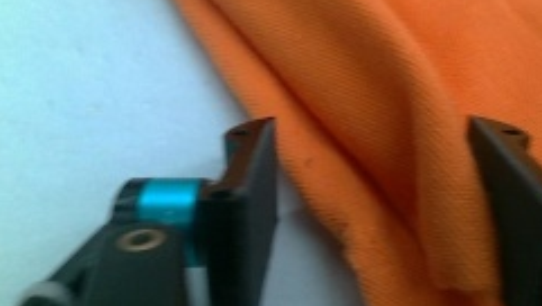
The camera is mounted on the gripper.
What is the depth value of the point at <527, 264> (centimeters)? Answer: 7.3
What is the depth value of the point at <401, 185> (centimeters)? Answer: 9.7
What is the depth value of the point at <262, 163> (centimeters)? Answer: 8.6
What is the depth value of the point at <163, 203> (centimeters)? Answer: 7.9
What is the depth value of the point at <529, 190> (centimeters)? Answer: 7.3
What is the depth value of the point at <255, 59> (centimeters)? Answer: 11.7
